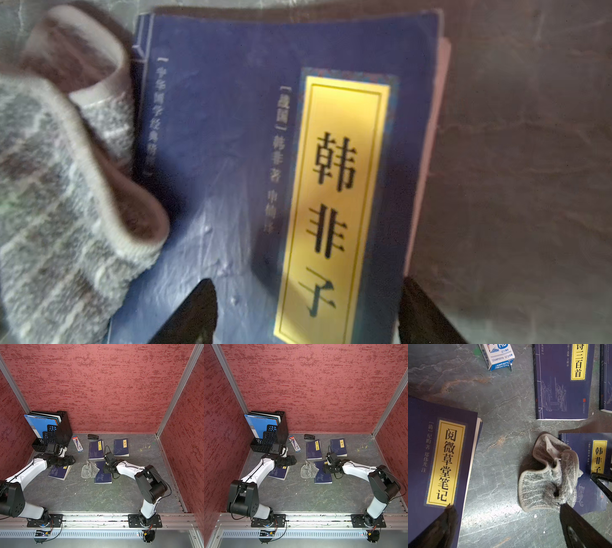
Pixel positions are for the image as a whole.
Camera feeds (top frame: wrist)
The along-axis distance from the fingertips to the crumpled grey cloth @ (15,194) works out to 3.1 centimeters.
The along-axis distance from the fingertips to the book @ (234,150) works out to 4.1 centimeters.
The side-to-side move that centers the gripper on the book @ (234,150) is 3.0 centimeters left.
